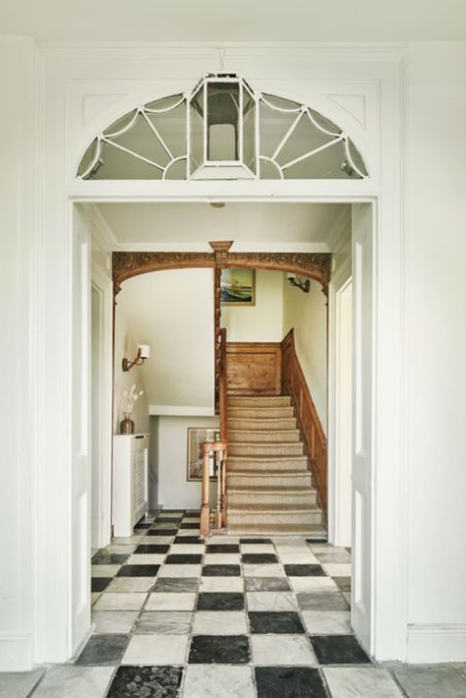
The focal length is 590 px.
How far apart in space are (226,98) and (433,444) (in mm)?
1874

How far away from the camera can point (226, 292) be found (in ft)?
31.7

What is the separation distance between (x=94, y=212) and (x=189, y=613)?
9.45 feet

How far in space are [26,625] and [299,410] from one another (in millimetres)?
5257

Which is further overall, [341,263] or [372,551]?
[341,263]

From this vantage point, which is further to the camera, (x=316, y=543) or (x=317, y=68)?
(x=316, y=543)

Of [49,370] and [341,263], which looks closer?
[49,370]

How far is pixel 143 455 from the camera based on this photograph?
638 cm

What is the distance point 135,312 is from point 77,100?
4.37 m

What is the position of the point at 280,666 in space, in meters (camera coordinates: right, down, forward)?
(0.22, 1.45, 2.69)

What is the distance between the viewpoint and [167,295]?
6.92 metres

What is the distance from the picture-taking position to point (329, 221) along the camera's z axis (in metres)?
4.74

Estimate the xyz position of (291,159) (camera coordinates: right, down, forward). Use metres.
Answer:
(0.28, -0.89, 2.77)

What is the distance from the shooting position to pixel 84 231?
302 centimetres

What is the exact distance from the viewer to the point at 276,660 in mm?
2754

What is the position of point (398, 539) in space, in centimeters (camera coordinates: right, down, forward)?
(76, 87, 269)

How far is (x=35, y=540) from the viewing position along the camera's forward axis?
2639mm

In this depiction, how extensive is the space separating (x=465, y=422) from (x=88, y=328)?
191cm

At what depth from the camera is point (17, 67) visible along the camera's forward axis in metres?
2.68

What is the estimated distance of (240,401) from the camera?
8.24 meters

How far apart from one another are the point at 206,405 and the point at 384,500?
600cm
